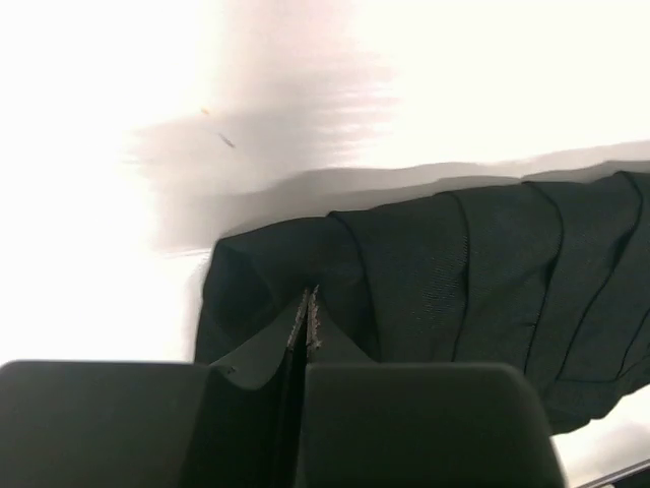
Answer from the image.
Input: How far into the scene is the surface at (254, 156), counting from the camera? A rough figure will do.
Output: 14 cm.
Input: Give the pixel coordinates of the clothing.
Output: (456, 275)
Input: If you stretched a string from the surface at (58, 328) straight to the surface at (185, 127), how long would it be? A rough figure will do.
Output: 9 cm.
